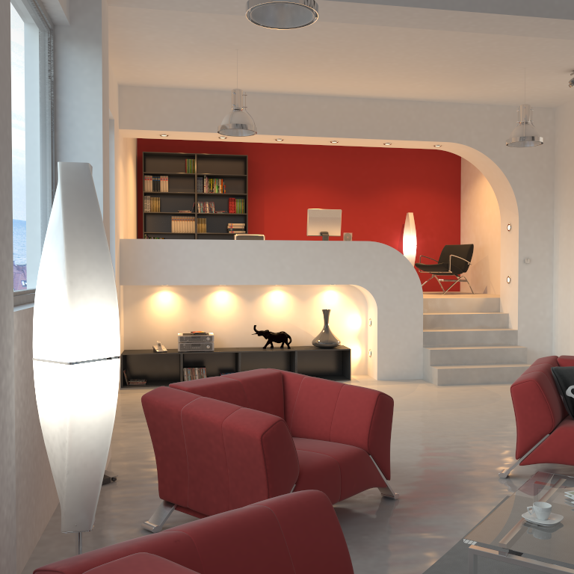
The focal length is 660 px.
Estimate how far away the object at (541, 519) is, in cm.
289.3
